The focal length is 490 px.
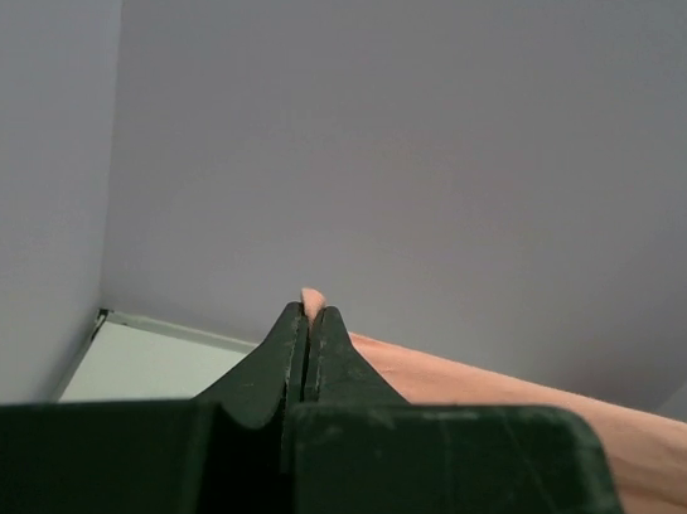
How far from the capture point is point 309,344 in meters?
0.11

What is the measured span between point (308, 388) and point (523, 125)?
74.3 cm

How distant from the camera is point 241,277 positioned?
88.1cm

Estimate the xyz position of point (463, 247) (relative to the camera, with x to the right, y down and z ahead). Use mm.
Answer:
(206, -16, 855)

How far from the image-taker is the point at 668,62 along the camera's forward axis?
693 mm

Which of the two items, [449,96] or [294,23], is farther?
[449,96]

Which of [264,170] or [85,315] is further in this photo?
[85,315]

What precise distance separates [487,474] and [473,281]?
894mm

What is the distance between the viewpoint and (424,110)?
2.377 ft

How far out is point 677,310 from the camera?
94.0cm

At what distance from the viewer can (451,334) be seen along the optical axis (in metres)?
0.96

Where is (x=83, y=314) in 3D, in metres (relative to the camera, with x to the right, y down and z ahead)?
(-0.446, 0.098, 0.833)

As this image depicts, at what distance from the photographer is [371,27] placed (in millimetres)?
660

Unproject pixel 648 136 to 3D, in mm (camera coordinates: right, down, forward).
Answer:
(465, -184, 753)

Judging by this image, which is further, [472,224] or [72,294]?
[472,224]

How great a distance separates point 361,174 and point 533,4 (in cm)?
32.9

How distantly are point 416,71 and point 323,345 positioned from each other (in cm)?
65.9

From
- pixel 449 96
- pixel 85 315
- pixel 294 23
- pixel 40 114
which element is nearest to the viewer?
pixel 40 114

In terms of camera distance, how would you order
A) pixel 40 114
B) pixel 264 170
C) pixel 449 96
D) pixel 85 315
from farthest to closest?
pixel 85 315 > pixel 264 170 > pixel 449 96 > pixel 40 114

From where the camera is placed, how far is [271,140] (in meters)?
0.74

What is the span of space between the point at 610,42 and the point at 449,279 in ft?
1.43

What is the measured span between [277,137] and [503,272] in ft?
1.51

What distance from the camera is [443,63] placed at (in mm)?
689
